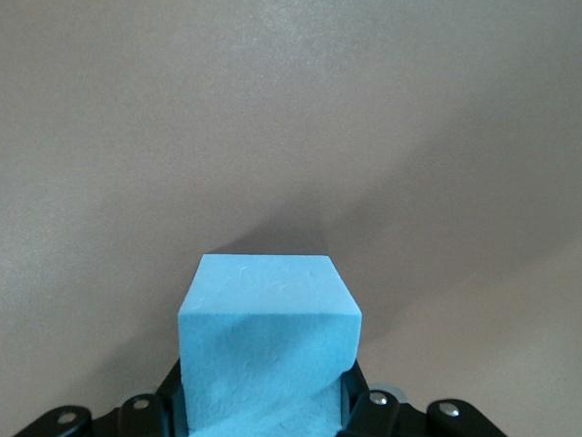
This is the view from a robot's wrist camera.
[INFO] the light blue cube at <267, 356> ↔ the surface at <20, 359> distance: 13.3 centimeters
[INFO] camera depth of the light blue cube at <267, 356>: 12.5 centimeters
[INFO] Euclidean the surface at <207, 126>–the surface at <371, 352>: 13.6 centimeters
